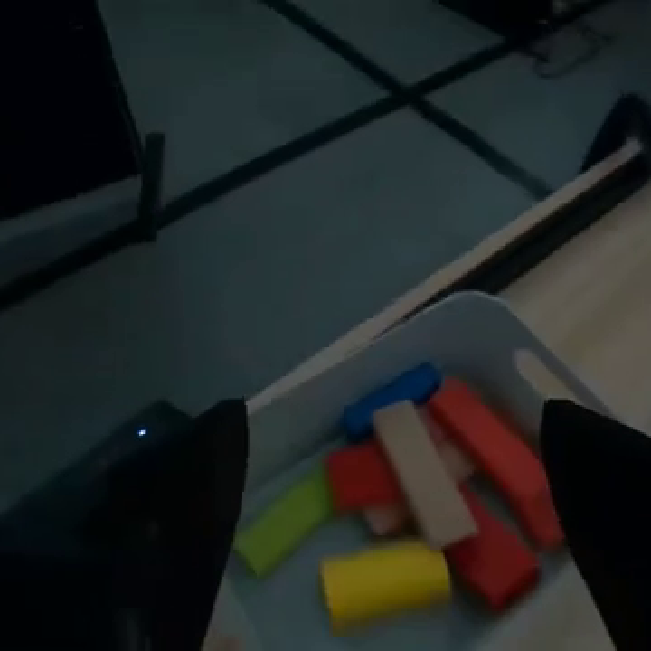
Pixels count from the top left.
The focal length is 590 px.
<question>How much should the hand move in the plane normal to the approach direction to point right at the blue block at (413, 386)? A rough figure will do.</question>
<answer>3cm to the right, 9cm down</answer>
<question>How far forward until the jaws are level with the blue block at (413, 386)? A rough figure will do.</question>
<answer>21cm</answer>
